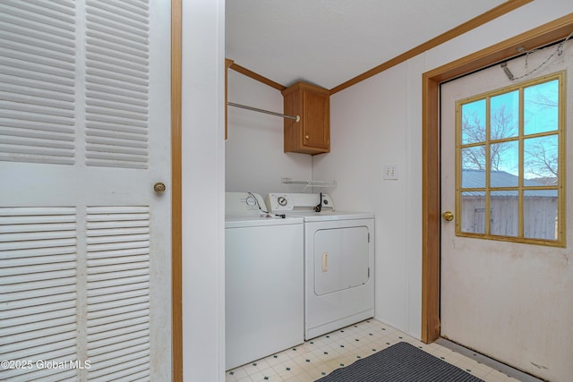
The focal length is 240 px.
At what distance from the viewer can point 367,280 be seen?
7.39ft

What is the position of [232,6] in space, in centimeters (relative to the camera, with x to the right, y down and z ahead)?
(-36, -122, 162)

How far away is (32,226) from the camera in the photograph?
0.83 m

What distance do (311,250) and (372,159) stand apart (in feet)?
3.50

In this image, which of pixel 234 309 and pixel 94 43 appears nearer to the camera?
pixel 94 43

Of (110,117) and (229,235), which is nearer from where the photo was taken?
(110,117)

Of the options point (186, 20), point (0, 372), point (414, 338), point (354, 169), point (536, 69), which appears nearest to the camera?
point (0, 372)

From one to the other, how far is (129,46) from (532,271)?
245 centimetres

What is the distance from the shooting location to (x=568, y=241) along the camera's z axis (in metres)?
1.40

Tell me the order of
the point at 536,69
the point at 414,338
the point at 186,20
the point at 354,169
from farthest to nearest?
the point at 354,169 > the point at 414,338 > the point at 536,69 > the point at 186,20

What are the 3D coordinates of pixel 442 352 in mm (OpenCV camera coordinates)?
(1124, 1166, 1762)

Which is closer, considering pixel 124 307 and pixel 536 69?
pixel 124 307

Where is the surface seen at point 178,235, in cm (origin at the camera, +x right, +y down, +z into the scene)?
(-46, 19, 104)

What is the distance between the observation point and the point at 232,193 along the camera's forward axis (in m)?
2.09

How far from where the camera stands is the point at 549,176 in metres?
1.47

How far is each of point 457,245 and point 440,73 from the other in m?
1.31

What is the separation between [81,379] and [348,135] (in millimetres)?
2522

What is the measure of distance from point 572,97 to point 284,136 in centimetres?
217

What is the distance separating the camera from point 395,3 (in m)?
1.53

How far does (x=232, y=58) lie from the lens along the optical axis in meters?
2.25

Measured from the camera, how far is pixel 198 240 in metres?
1.08

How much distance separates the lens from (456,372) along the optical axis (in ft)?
5.07

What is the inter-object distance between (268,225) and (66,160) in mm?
1147
